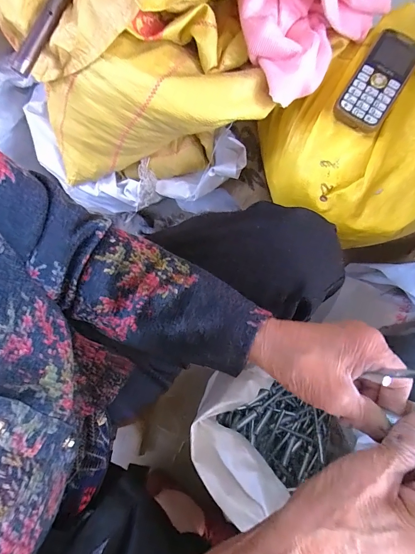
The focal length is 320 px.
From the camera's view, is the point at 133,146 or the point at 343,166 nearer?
the point at 343,166

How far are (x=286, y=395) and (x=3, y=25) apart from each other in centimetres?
64.5

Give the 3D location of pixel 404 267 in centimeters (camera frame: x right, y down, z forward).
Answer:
(29.9, -1.4, 46.6)

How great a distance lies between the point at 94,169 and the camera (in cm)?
47.4

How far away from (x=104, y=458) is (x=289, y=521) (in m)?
0.207

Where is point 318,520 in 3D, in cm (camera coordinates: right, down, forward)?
(6.7, 14.5, 18.6)

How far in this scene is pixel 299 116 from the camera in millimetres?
410

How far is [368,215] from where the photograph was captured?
39.8 cm

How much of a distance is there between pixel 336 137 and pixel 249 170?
14.5cm

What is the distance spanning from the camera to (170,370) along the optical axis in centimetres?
39.0

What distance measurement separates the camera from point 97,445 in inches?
12.84

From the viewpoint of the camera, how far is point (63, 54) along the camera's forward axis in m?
0.349

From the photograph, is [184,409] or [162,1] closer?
[162,1]

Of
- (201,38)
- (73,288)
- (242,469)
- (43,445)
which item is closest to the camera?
(43,445)

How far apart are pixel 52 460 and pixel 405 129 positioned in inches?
20.48

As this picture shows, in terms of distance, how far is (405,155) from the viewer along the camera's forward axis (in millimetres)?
397

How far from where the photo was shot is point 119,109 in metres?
0.374

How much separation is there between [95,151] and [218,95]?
0.190m

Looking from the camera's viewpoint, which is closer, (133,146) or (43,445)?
(43,445)

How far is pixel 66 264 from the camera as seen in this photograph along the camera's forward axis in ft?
0.928

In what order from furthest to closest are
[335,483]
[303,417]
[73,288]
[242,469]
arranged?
[303,417], [242,469], [73,288], [335,483]

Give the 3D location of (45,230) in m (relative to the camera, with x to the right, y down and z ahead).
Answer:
(-0.128, -0.037, 0.261)

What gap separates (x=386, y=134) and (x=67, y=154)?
1.431 feet
